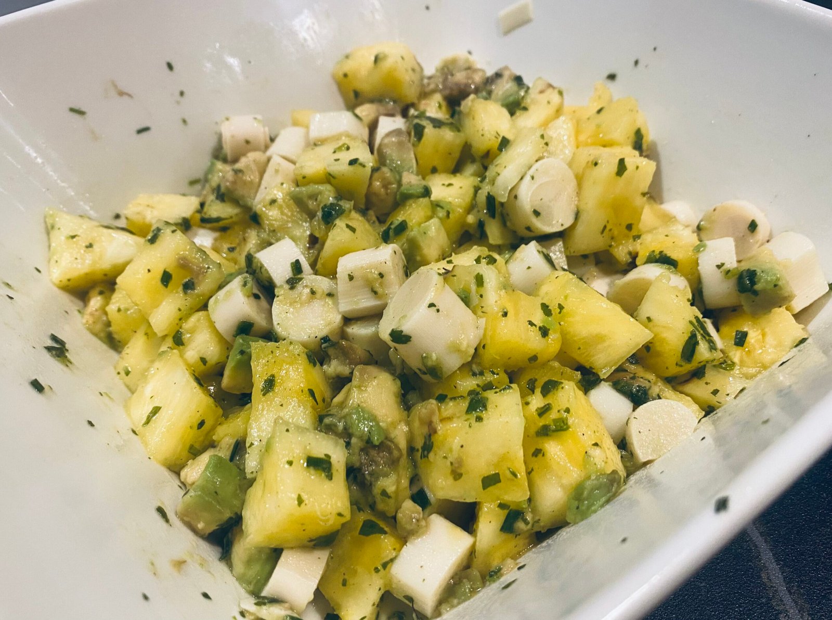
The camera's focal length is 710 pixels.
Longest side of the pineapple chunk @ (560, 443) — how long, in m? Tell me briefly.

Measured end to end, the pineapple chunk @ (560, 443) is approximately 0.033 m.

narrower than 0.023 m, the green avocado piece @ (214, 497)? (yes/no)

Yes.

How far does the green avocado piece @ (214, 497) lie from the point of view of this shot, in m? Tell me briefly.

In camera coordinates, the green avocado piece @ (214, 497) has a depth of 0.158 m.

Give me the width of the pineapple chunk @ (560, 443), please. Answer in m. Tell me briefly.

The breadth of the pineapple chunk @ (560, 443) is about 0.019 m.

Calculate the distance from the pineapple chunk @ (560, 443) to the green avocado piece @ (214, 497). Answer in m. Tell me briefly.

Going straight from the pineapple chunk @ (560, 443) to the green avocado piece @ (214, 497) covers 0.077 m.

